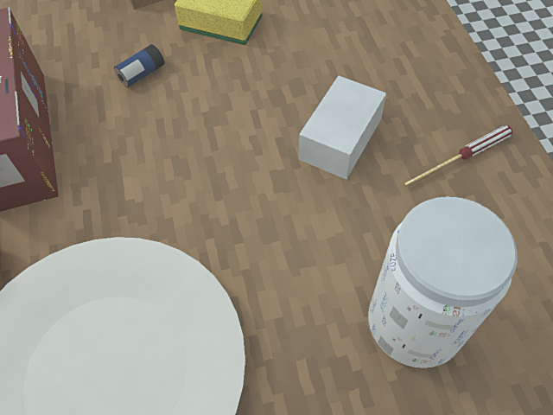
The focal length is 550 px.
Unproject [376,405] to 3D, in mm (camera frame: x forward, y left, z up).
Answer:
(429, -78, -154)

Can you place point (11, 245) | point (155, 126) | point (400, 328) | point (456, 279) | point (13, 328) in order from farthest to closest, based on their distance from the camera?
point (155, 126), point (11, 245), point (13, 328), point (400, 328), point (456, 279)

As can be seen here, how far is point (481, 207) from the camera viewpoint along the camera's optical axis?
361 mm

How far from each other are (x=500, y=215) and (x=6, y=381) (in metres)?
0.450

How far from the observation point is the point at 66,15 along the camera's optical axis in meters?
0.683

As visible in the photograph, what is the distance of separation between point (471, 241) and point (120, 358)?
0.943ft

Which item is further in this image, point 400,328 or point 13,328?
point 13,328

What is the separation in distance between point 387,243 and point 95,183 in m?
0.289

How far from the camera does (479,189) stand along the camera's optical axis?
534mm

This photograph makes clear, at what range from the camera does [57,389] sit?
43.7 cm

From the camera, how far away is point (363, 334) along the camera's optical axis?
460mm

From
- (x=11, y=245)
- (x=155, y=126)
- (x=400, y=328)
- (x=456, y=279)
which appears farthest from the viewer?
(x=155, y=126)

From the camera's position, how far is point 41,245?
51.1 cm

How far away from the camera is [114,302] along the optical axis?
0.475m

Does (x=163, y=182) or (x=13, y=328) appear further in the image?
(x=163, y=182)

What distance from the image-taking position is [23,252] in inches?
19.96

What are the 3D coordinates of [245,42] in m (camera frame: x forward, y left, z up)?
(0.645, 0.036, 0.192)

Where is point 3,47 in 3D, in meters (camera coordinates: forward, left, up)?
(0.518, 0.256, 0.149)

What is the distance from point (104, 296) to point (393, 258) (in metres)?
0.256

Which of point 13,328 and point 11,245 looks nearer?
point 13,328

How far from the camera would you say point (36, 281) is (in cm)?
47.1

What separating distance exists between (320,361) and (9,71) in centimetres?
37.6

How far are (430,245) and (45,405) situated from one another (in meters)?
0.317
